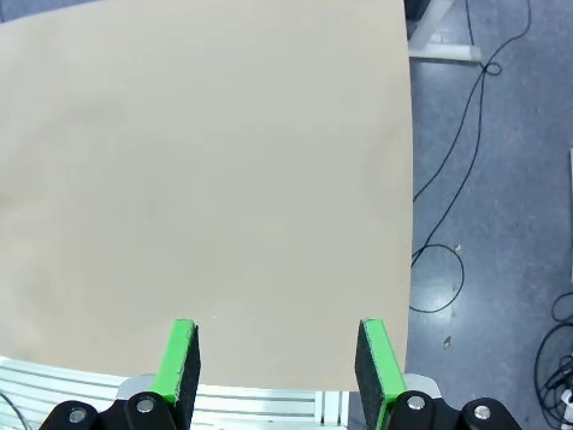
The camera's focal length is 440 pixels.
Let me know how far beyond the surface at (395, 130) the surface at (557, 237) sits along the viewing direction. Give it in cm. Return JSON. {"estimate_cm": 83.7}
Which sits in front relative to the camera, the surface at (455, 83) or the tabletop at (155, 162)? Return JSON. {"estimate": "tabletop at (155, 162)"}
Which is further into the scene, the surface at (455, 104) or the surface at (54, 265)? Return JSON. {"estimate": "surface at (455, 104)"}
